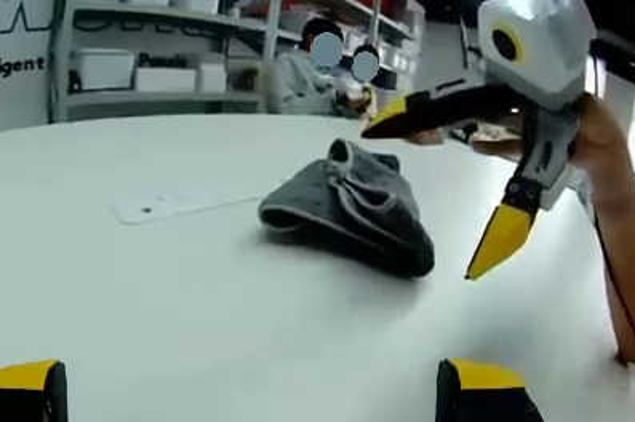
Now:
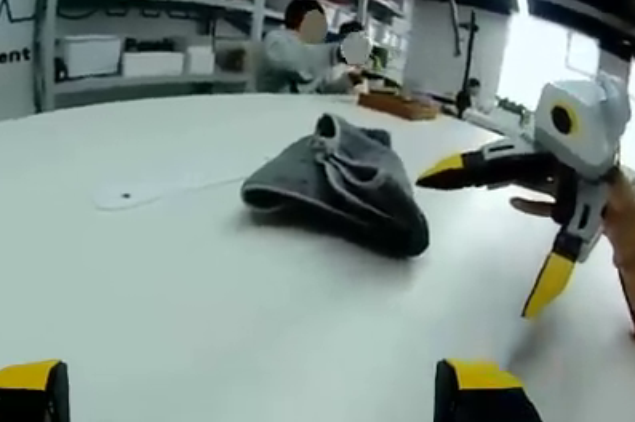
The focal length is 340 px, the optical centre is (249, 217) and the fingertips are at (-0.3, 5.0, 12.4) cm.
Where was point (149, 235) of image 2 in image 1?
[168, 250]
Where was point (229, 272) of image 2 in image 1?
[246, 288]
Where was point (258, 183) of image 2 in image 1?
[275, 203]
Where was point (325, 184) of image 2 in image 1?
[338, 207]
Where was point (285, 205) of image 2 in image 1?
[300, 225]
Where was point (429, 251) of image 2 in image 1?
[434, 272]
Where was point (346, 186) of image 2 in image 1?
[358, 209]
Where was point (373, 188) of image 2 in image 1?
[383, 211]
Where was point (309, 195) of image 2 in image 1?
[322, 217]
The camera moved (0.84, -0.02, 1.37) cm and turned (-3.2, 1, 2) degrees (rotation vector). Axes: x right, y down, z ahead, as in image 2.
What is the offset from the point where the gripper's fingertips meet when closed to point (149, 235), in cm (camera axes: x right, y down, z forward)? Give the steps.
Match in image 1: (168, 250)
Lens distortion: too large to triangulate
Depth: about 28.9 cm
Right of the camera: about -8.8 cm
Down from the camera: about 1.6 cm
From the fingertips = (right, down, depth) - fingertips = (-8.8, 1.6, 28.9) - (-0.3, 5.0, 12.4) = (-8.5, -3.4, 16.5) cm
Between the fingers? no
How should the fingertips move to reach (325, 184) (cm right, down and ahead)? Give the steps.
Match in image 1: (338, 207)
Lens distortion: small
Corrected for the turn = (338, 207) rotated by (3.2, -1, -2) degrees = (331, 185)
Disparity in x = 331 - 325 = 6 px, too small to triangulate
Depth: about 32.4 cm
Right of the camera: about 7.4 cm
Down from the camera: about -3.2 cm
From the fingertips = (right, down, depth) - fingertips = (7.4, -3.2, 32.4) - (-0.3, 5.0, 12.4) = (7.7, -8.2, 20.0) cm
Between the fingers? no
